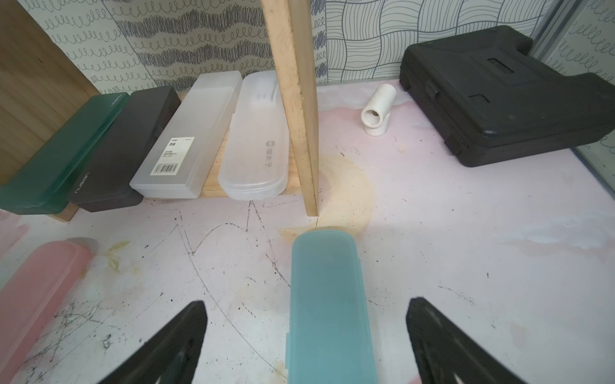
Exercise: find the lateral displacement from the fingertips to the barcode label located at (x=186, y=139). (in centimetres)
Left by 14.7 centimetres.

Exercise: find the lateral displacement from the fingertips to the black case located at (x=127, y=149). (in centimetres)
Left by 22.2 centimetres.

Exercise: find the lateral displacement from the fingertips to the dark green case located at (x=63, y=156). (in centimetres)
Left by 31.0 centimetres.

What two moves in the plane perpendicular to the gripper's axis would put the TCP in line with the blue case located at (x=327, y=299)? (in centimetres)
Right by 2.2 centimetres and down by 10.0 centimetres.

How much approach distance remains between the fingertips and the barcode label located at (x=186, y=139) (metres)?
Around 0.196 metres.

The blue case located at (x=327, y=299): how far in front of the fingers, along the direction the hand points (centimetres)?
Around 8.3 centimetres.

